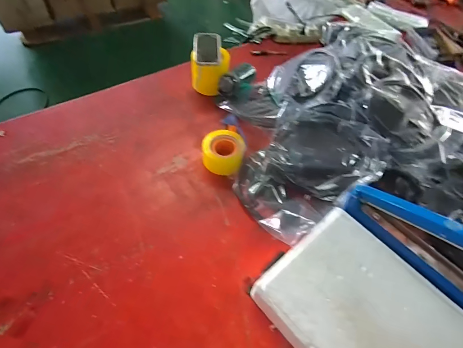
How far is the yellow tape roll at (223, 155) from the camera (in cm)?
80.3
